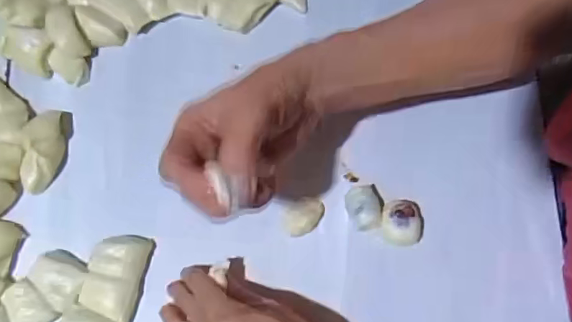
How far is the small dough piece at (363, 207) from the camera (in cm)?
43.2
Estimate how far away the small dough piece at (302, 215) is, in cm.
43.7
